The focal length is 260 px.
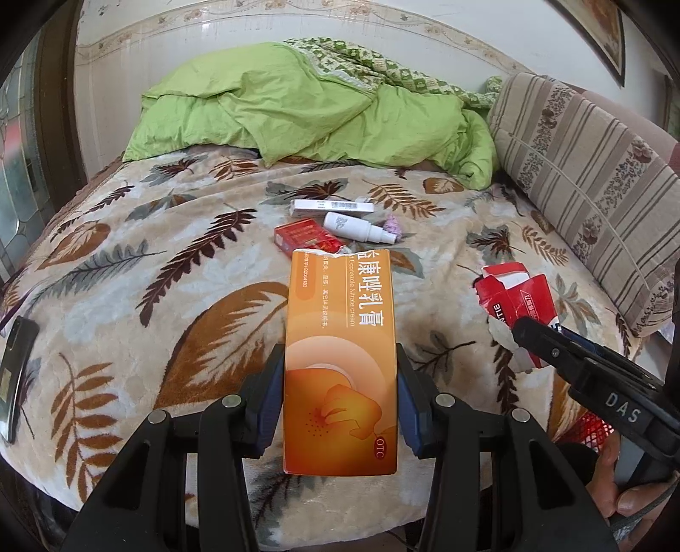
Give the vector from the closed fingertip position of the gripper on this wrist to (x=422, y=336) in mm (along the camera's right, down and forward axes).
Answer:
(80, 16, 107)

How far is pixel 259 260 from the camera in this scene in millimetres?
292

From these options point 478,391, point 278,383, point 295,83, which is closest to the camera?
point 278,383

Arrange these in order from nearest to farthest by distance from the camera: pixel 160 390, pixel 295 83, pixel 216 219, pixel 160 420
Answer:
pixel 160 420 → pixel 160 390 → pixel 216 219 → pixel 295 83

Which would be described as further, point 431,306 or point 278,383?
point 431,306

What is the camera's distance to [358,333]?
4.15 inches

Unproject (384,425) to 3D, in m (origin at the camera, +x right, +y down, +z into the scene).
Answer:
(0.018, 0.057, 0.091)

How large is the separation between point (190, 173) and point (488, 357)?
0.611m

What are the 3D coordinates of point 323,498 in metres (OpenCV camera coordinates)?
(-0.011, 0.147, 0.133)

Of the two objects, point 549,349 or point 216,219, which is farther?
point 216,219

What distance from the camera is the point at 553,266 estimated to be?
1.282ft

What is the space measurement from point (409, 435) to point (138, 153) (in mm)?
819

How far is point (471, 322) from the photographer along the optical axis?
0.258m

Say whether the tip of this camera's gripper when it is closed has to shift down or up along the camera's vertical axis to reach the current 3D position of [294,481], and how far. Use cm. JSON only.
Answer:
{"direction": "down", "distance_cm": 9.9}

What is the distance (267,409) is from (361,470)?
4.5cm

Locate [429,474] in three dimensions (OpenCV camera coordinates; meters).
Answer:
(0.069, 0.146, 0.150)

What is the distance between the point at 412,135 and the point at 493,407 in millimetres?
644

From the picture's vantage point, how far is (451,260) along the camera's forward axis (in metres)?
0.339

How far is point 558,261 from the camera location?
407 millimetres

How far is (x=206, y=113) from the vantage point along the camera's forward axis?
466 mm

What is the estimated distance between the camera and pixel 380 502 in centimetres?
13.6

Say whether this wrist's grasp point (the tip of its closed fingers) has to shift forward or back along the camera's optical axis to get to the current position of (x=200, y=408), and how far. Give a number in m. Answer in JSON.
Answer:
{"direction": "forward", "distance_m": 0.027}

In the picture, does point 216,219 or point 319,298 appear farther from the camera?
point 216,219

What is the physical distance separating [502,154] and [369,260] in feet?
2.612

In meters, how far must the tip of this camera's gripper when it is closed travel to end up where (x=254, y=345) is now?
0.105

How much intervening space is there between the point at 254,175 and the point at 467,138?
2.097ft

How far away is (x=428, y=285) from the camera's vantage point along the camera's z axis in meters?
0.298
